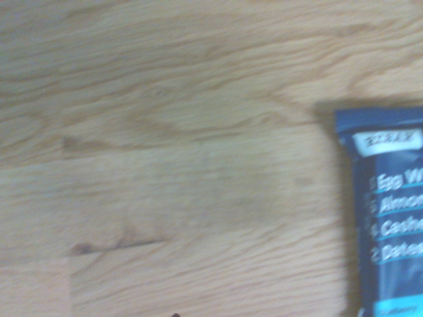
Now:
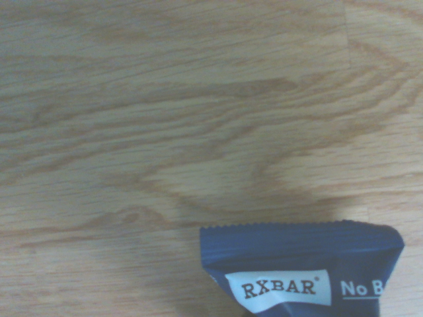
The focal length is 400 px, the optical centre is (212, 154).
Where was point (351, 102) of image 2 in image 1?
[413, 38]
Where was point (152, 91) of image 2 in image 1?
[279, 34]
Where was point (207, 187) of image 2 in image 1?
[317, 97]
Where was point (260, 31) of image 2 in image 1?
out of view
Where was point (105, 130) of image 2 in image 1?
[248, 61]
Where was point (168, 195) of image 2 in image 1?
[291, 103]
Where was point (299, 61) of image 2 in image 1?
[377, 12]
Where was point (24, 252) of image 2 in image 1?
[198, 143]
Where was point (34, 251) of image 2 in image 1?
[204, 142]
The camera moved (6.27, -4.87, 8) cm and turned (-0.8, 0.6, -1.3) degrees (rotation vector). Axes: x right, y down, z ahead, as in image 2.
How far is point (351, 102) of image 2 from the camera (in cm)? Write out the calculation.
In image 1: (413, 38)
Lens distortion: small
Without the rotation = (413, 38) rotated by (0.8, -0.6, 1.3) degrees = (411, 37)
Shift in y = 37 - 102 = -65 px
Pixels from centre = 37 - 154 = -117 px
Depth = (focal length × move down - pixels from centre × move ahead) / shift = (400 × (-4.87) - (-117) × 8) / (-65) = (-1948 - (-936)) / (-65) = -1012 / (-65) = 15.6 cm
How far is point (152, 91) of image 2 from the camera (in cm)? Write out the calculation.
In image 1: (279, 34)
Lens distortion: small
Without the rotation = (279, 34) rotated by (0.8, -0.6, 1.3) degrees = (278, 30)
Shift in x = 278 - 152 = 126 px
Pixels from centre = 278 - 212 = 66 px
Depth = (focal length × move right - pixels from centre × move ahead) / shift = (400 × 6.27 - 66 × 8) / 126 = (2508 - 528) / 126 = 1980 / 126 = 15.7 cm
